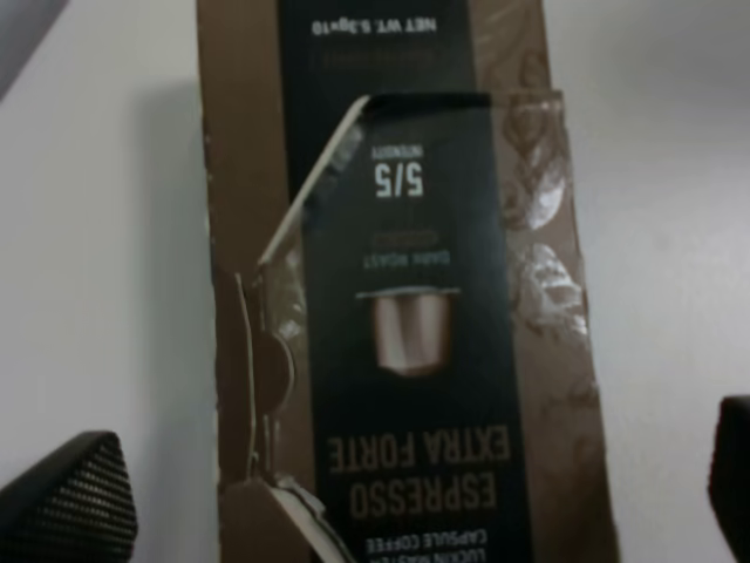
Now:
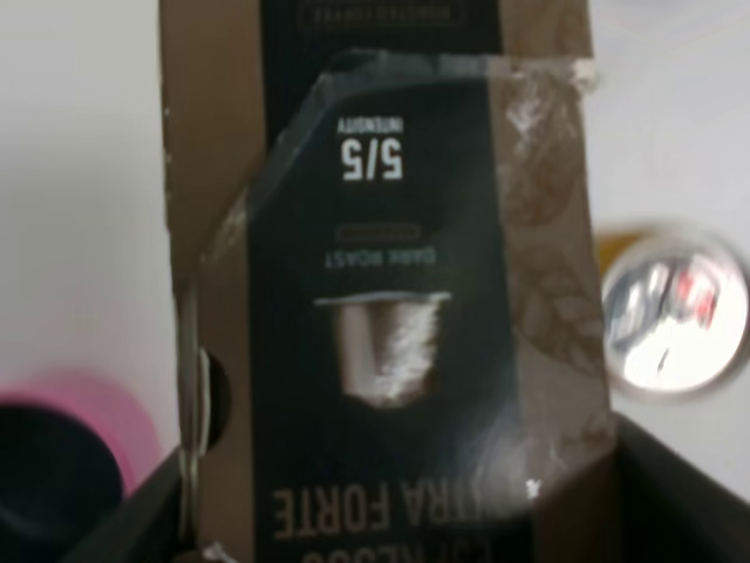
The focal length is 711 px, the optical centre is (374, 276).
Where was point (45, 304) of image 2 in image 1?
out of view
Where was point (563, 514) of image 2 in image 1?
moved
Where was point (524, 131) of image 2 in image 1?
moved
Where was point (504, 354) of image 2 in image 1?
moved
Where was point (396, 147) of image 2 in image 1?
moved
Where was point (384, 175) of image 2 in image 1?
moved
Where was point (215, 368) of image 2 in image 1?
moved
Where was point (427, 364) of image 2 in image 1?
moved
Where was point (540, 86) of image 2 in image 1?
moved
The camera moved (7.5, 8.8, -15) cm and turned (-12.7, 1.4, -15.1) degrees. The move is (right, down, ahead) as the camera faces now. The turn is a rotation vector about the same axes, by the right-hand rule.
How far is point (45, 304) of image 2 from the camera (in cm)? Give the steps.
Same point in image 1: out of view, so can't triangulate
Estimated depth ~ 32.1 cm
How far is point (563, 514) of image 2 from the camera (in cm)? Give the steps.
Same point in image 1: it moved, so can't triangulate
Estimated depth ~ 8.5 cm
